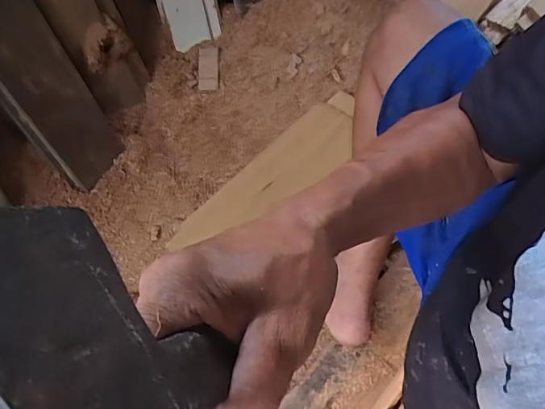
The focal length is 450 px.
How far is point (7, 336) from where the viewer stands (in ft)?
0.375

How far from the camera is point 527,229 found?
30.7 cm

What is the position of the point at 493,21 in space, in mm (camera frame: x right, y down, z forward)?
(521, -432, 1053)

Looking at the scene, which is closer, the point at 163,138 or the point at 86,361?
the point at 86,361

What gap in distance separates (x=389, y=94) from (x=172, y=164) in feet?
1.958

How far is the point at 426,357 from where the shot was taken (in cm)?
46.7

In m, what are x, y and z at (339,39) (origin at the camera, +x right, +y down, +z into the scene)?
(0.157, -0.388, 1.054)

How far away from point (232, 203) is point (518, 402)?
64.9 cm

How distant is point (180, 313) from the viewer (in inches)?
7.47

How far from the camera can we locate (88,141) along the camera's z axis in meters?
0.915

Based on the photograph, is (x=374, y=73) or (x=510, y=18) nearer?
(x=374, y=73)

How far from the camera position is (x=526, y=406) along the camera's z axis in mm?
311

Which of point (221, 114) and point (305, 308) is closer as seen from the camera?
point (305, 308)

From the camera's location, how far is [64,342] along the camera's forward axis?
0.128 metres

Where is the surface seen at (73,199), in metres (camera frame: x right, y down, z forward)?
(-0.423, -0.011, 0.954)

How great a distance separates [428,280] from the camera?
1.772 feet

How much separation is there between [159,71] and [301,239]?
2.952 feet

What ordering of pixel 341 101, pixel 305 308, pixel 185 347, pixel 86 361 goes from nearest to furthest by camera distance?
1. pixel 86 361
2. pixel 185 347
3. pixel 305 308
4. pixel 341 101

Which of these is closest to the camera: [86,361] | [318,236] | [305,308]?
[86,361]

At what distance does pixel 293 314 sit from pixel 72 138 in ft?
2.707

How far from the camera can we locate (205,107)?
101.7cm

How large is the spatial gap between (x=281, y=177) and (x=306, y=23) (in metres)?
0.429

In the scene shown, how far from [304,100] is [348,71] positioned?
0.127m
